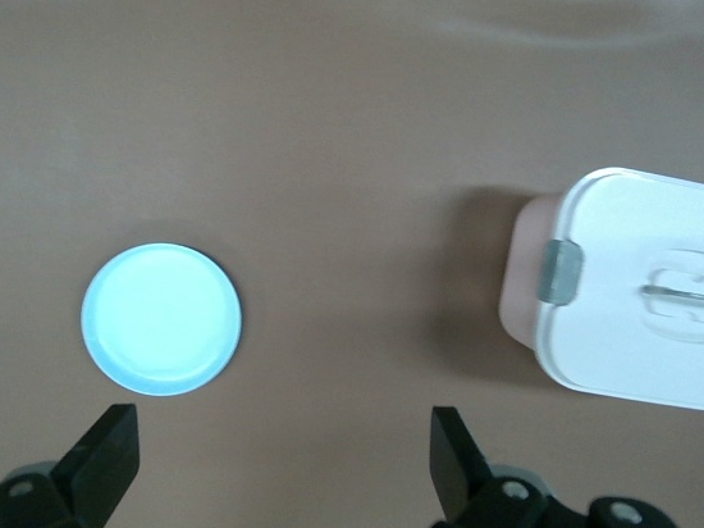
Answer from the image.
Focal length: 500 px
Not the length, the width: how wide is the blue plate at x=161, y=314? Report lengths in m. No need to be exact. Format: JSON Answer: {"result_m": 0.19}
